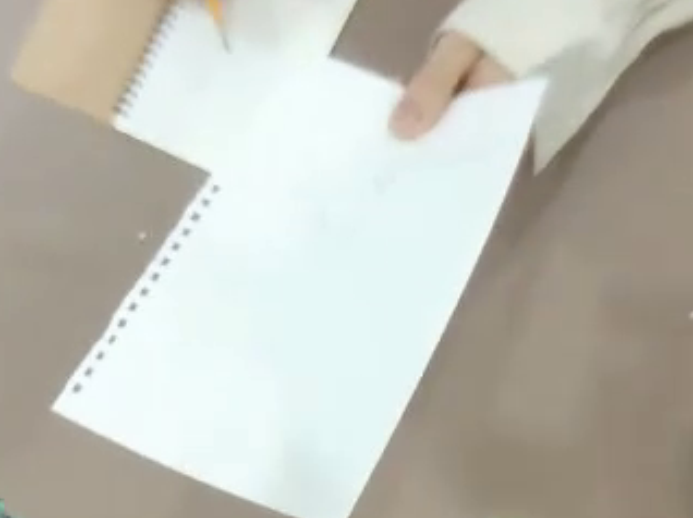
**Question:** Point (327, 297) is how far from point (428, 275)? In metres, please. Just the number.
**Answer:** 0.038

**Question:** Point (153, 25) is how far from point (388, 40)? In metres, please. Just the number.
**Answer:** 0.193

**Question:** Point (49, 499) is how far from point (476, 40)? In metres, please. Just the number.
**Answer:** 0.452

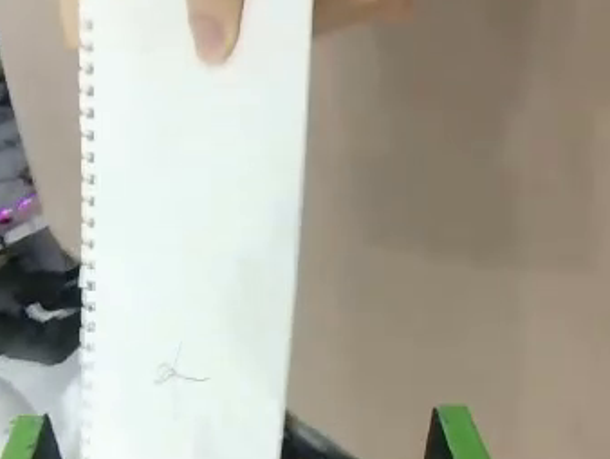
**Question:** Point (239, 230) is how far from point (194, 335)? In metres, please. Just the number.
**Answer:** 0.039

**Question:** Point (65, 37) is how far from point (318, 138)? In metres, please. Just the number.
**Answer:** 0.313

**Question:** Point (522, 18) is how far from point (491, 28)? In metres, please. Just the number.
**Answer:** 0.016

